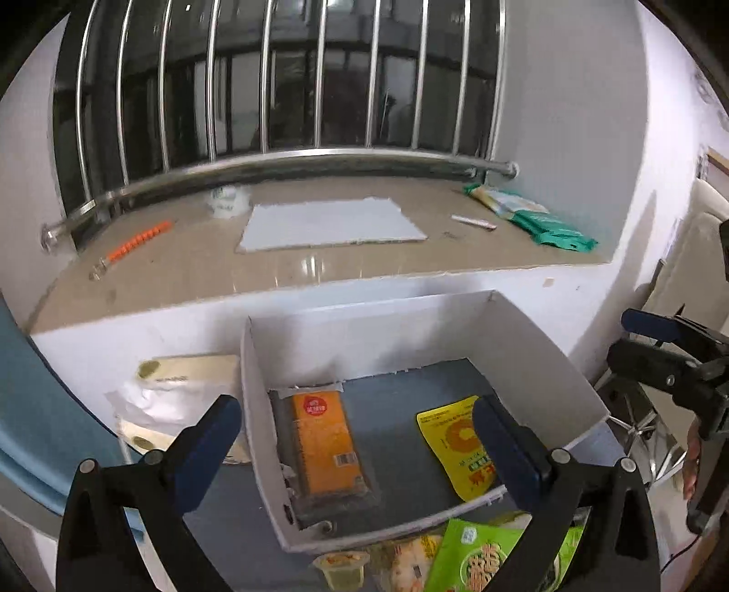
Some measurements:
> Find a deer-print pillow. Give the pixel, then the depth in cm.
not in this picture
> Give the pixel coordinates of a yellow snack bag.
column 460, row 449
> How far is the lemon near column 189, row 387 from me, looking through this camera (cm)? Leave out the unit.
no lemon in this image
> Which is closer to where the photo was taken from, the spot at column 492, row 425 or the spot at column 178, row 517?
spot at column 178, row 517
